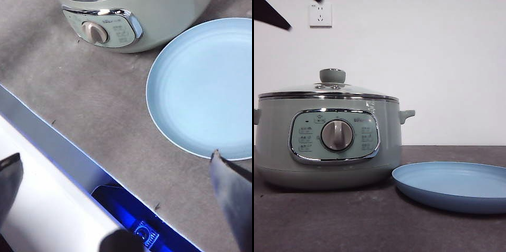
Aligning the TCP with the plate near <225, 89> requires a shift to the right.
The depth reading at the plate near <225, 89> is 35.9 centimeters.
